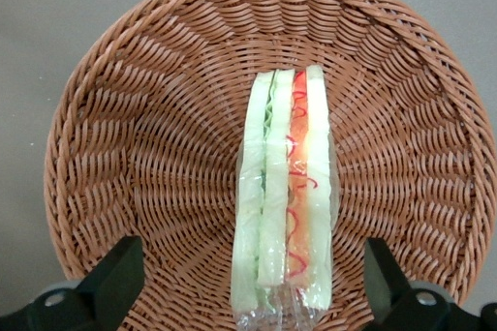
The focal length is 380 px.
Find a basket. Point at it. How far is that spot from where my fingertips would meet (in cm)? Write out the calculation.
Where the fingertips would meet: at (256, 243), depth ≈ 16.3 cm
Basket: at (147, 125), depth ≈ 28.1 cm
Forward = object depth − fingertip depth = 28.1 − 16.3 = 11.8 cm
Right of the fingertips ≈ -9.0 cm
Down from the fingertips ≈ -5.1 cm
Distance = √(forward² + right² + down²) = √(11.8² + (-9.0)² + (-5.1)²) = 15.7 cm
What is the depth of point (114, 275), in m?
0.12
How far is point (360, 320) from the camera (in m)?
0.28
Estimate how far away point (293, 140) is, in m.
0.21
